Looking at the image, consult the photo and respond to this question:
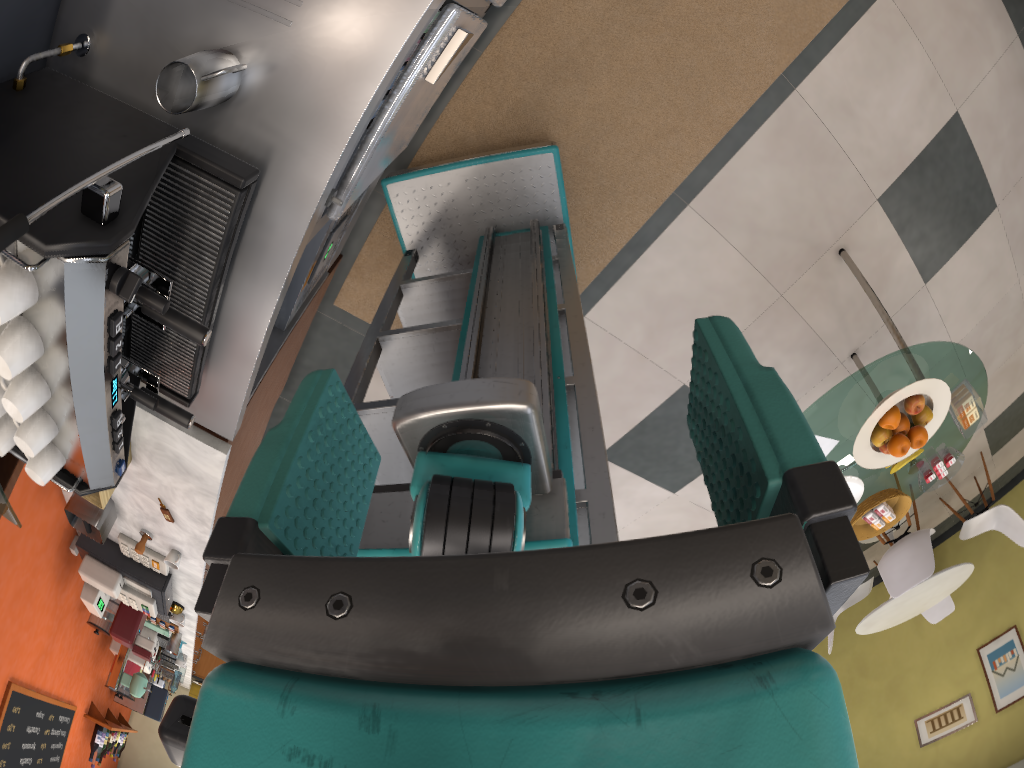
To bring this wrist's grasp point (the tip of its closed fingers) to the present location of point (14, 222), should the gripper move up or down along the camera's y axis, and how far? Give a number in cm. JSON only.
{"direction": "up", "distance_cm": 12.6}

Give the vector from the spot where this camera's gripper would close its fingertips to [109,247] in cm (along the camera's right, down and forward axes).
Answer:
(-38.5, -13.4, 20.1)

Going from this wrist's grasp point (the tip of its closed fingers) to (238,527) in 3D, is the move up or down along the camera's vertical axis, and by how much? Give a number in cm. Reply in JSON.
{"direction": "down", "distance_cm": 2.6}

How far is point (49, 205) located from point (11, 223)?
0.046 metres

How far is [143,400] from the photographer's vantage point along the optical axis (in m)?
0.535

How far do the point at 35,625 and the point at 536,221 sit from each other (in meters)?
2.460

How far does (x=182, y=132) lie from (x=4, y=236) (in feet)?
0.891

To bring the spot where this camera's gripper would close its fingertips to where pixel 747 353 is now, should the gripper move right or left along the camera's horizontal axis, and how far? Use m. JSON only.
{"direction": "right", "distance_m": 0.051}

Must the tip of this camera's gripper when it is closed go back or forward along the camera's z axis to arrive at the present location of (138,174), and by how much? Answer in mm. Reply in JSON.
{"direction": "forward", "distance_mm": 267}

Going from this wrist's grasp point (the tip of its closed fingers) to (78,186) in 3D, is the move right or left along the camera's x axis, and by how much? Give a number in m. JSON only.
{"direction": "left", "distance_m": 0.381}

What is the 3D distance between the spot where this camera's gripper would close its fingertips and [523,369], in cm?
79.2

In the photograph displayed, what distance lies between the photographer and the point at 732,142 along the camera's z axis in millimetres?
1362

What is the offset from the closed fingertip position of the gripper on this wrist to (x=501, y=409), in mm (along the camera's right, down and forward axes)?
(-13, 24, 381)

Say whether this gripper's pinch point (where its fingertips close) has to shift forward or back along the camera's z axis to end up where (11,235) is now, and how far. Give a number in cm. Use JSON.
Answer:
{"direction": "forward", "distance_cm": 7.6}

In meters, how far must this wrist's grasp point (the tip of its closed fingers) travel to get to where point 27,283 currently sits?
0.529

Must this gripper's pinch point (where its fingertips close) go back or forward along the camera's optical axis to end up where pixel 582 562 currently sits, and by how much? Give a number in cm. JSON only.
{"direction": "back", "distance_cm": 6.8}

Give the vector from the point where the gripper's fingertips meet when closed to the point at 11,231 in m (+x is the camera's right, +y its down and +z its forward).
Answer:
(-0.378, -0.118, 0.075)

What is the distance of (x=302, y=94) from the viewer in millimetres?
511

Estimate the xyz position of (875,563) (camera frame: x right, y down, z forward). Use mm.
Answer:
(3381, 1669, 3361)

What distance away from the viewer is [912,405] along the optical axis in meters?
1.033
